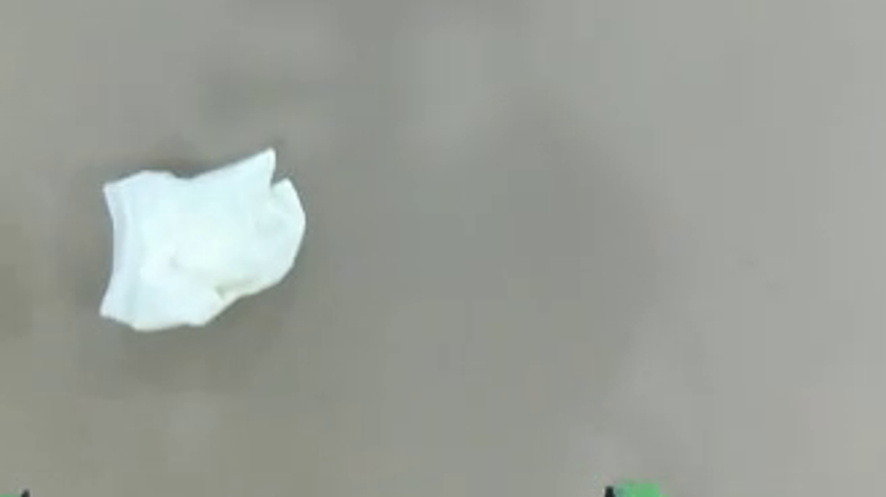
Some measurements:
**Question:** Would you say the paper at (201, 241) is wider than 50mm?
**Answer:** No

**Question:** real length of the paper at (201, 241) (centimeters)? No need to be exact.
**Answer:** 5cm

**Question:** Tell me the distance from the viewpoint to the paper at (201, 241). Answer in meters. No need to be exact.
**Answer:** 0.25m

